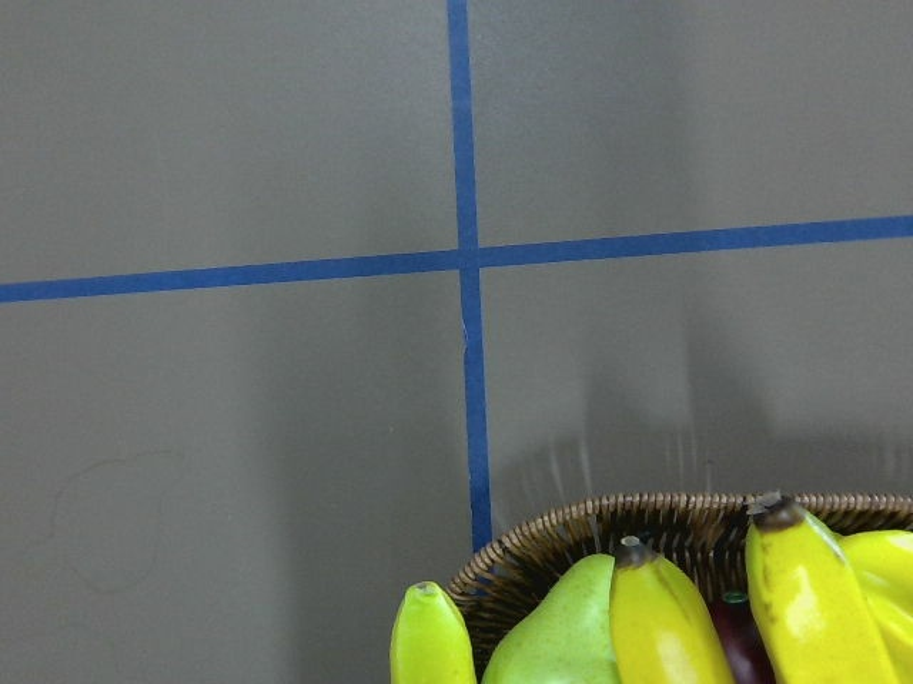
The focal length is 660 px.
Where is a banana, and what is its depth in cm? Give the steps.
Position in the image: (664, 634)
Edge pixels: (609, 609), (708, 609)
Apparent span = 708 − 609 = 99 px
Physical span ≈ 3.4 cm
Depth = focal length × physical span ÷ apparent span = 660 × 3.4 ÷ 99 = 22.7 cm
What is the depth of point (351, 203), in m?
0.34
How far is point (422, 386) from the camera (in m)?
0.33
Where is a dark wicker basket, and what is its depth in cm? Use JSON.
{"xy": [695, 527], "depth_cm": 29.2}
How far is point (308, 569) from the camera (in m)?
0.34
